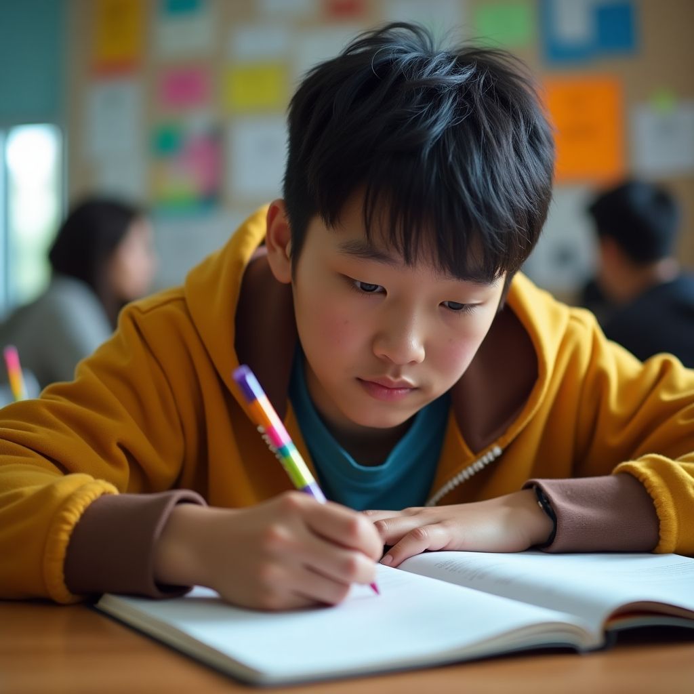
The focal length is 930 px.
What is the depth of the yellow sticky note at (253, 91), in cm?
341.0
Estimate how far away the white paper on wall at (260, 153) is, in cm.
341.6
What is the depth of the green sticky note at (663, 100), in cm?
295.5
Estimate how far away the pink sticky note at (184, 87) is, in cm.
349.8
